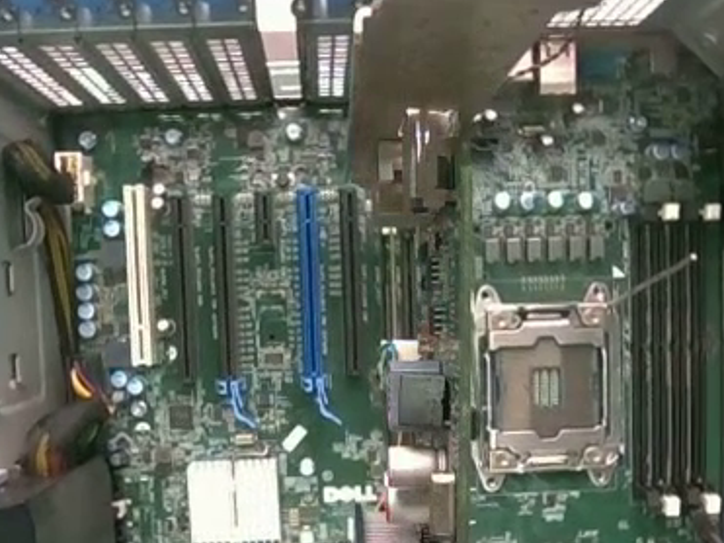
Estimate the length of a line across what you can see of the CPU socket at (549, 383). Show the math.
Physical size ≈ 8.3 cm
Opposite edges: (548, 304), (551, 470)
Size in the image = √((551 − 548)² + (470 − 304)²) = 166 px
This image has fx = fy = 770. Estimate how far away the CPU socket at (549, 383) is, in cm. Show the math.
Depth = focal length × physical size / size in the image = 770 × 8.3 / 166 = 38.5 cm
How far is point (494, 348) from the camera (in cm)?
37.7
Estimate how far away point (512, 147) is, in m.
0.377
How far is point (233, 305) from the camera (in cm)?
37.5
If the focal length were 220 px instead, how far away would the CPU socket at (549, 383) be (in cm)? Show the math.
Depth = focal length × physical size / size in the image = 220 × 8.3 / 166 = 11.0 cm
